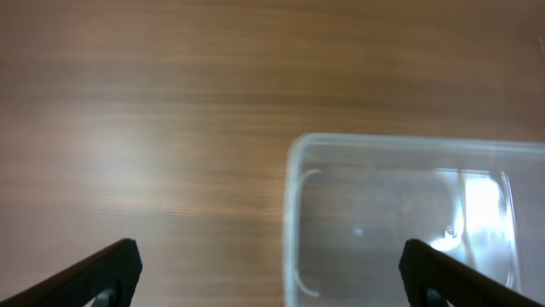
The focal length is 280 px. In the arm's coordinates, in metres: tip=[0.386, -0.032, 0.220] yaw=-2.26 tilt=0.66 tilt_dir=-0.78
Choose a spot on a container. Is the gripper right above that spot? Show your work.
Container: pixel (383, 190)
Going straight down, the gripper lands at: (257, 223)
Gap right in the picture ≈ 0.155 m
Gap up in the picture ≈ 0.040 m
Picture right, in the arm's axes = (cos(yaw), sin(yaw)) = (cos(-2.26), sin(-2.26)) = (-0.636, -0.772)
Picture up, in the arm's axes = (-sin(yaw), cos(yaw)) = (0.772, -0.636)
Move = gap right * picture right + gap up * picture up = 0.155 * (-0.636, -0.772) + 0.040 * (0.772, -0.636) = (-0.068, -0.145) m
Goal = tip + move = (0.386, -0.032) + (-0.068, -0.145) = (0.318, -0.177) m
Distance to move = sqrt((-0.068)^2 + (-0.145)^2) = 0.160 m
Lined up (within 0.02 m)? 0.160 >= 0.02, so no
